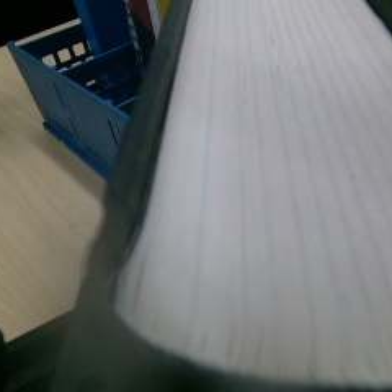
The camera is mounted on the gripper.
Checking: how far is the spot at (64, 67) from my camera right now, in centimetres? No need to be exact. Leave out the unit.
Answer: 39
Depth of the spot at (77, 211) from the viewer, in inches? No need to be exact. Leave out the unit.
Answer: 13
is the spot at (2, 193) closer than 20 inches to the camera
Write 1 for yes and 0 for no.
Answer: 1
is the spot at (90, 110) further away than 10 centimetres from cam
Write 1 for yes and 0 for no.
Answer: 1
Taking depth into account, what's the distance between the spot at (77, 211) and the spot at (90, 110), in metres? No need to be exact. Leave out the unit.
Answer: 0.09
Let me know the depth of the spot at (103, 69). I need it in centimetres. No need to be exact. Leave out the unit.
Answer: 33
